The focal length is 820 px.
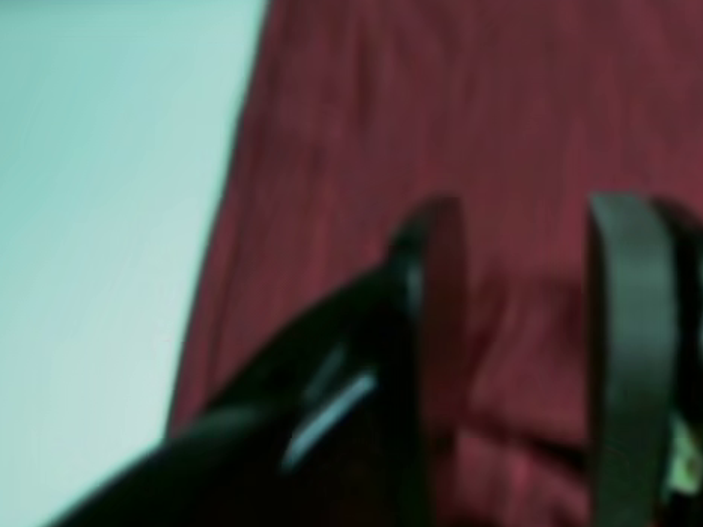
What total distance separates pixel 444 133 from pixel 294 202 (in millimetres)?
43

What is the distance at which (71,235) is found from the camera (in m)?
0.237

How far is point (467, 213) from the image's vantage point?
0.208 meters

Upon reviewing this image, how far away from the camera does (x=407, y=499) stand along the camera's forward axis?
10.1 cm

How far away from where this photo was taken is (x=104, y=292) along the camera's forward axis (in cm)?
22.4

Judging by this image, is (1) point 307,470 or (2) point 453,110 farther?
(2) point 453,110

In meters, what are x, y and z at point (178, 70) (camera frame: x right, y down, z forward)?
(-0.047, -0.055, 0.258)

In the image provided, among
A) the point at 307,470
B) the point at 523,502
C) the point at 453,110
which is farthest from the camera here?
the point at 453,110

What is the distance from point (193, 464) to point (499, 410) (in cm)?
11.2

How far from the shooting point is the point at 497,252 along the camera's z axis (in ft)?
0.654

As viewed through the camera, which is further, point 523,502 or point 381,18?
point 381,18

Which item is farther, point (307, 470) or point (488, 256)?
point (488, 256)

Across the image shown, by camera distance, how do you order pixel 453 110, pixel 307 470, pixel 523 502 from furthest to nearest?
1. pixel 453 110
2. pixel 523 502
3. pixel 307 470

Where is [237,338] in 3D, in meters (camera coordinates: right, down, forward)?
(-0.026, 0.018, 0.206)

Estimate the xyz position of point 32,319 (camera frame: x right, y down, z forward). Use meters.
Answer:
(-0.076, 0.015, 0.226)

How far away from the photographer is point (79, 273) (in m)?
0.230

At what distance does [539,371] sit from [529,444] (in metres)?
0.018

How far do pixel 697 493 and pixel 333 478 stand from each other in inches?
1.61

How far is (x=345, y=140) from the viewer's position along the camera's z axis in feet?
0.748

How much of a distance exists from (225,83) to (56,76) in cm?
5.3

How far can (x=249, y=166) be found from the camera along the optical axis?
0.760ft

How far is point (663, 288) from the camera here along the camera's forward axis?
85mm

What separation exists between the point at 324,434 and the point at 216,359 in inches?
4.92
